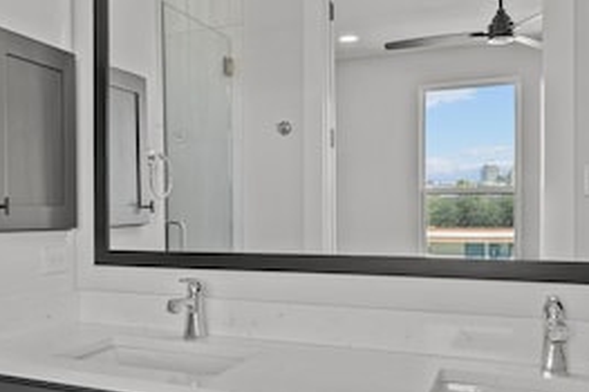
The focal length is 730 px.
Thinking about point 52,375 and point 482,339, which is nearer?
point 52,375

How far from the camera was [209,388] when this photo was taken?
148cm

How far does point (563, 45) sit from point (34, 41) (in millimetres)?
1377

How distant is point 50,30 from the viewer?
2.17 meters

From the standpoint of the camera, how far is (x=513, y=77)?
74.0 inches

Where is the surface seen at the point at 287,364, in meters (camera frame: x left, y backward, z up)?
(0.02, -1.74, -0.40)

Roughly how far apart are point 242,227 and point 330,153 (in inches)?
12.9

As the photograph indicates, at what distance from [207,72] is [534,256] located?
39.8 inches

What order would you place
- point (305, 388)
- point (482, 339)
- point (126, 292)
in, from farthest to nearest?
point (126, 292), point (482, 339), point (305, 388)

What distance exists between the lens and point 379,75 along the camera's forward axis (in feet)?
6.58

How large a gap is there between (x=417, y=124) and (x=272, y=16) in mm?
519

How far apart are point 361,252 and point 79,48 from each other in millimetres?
1103

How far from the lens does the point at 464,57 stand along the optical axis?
6.31 ft

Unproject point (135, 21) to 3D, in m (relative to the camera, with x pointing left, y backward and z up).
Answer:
(0.50, -2.24, 0.54)

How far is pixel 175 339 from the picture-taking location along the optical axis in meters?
2.08

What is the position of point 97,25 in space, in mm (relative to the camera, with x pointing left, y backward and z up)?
(627, -2267, 542)

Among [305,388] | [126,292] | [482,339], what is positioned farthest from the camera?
[126,292]

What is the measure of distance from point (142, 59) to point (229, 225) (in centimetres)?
59

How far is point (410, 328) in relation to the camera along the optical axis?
6.33 ft

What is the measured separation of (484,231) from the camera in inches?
74.8

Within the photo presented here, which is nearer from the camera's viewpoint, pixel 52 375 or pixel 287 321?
pixel 52 375

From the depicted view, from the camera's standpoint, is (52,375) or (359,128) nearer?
(52,375)

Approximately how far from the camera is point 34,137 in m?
2.04
